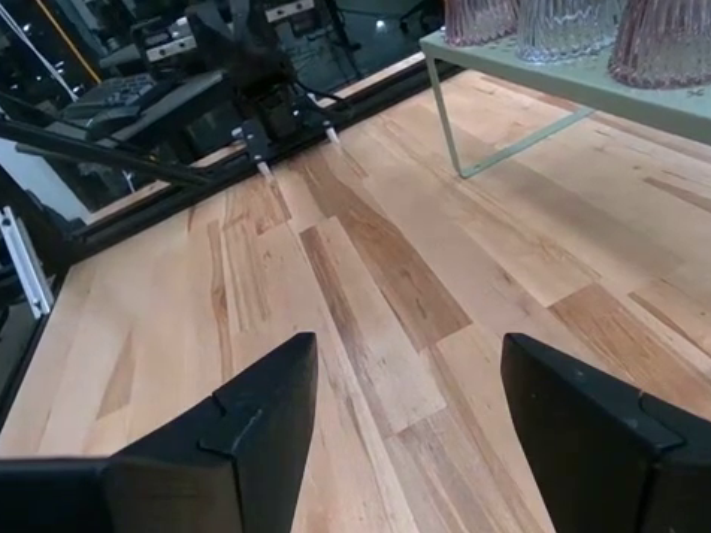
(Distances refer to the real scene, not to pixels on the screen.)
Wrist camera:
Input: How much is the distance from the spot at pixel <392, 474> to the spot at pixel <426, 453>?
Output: roughly 2.2 cm
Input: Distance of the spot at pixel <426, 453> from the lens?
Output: roughly 27.0 cm
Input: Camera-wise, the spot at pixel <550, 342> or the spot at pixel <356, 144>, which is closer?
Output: the spot at pixel <550, 342>
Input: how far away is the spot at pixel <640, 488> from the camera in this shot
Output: roughly 6.0 cm
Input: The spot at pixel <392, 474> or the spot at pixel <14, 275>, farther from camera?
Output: the spot at pixel <14, 275>
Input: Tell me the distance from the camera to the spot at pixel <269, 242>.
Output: roughly 53.2 cm
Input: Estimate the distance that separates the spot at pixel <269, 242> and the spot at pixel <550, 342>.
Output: roughly 32.8 cm
